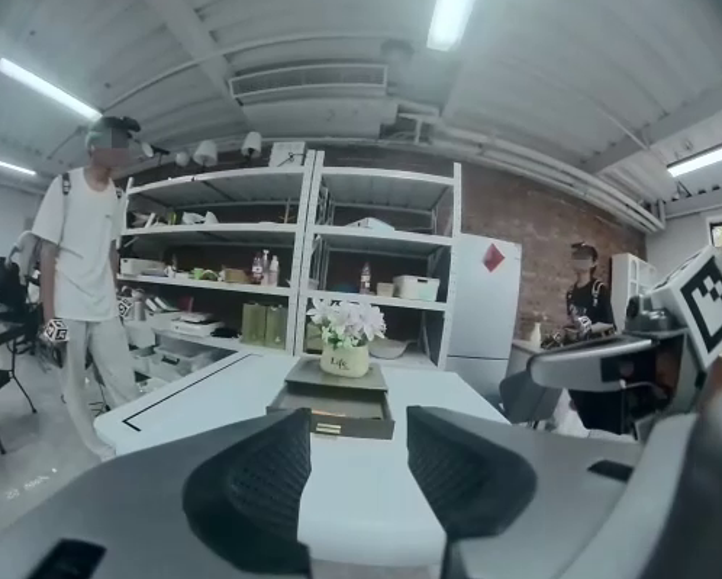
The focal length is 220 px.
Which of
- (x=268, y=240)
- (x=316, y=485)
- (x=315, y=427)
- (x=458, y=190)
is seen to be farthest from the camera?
(x=268, y=240)

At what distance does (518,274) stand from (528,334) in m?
1.004

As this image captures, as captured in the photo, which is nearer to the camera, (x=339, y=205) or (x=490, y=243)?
(x=490, y=243)

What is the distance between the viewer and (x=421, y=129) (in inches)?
72.29

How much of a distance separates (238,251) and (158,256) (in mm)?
1143

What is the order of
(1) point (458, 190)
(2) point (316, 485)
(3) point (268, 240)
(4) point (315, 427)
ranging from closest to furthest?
(2) point (316, 485) < (4) point (315, 427) < (1) point (458, 190) < (3) point (268, 240)

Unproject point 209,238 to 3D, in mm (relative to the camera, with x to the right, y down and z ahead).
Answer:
(-1387, -487, 1754)

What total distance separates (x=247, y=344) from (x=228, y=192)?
139.4 cm

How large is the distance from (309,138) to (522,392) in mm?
2631

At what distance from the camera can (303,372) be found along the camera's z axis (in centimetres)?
51.0

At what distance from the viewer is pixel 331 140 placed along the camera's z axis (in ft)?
6.264

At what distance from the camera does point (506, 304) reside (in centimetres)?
140.6

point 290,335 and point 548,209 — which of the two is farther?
point 548,209

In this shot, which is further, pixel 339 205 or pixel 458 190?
pixel 339 205

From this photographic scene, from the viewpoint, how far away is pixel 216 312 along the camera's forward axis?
199.4 cm

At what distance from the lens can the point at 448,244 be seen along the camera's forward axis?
53.34 inches

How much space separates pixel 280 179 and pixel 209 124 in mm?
1674

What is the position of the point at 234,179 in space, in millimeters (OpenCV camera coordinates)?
(-974, -873, 1469)

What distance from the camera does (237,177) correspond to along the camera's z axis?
56.74 inches

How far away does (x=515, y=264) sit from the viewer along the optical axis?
140.2 cm

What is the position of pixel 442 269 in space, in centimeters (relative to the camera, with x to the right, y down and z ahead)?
(59.5, -15.1, 154.7)

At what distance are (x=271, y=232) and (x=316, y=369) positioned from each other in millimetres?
1232

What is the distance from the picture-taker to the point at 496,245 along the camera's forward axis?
55.33 inches
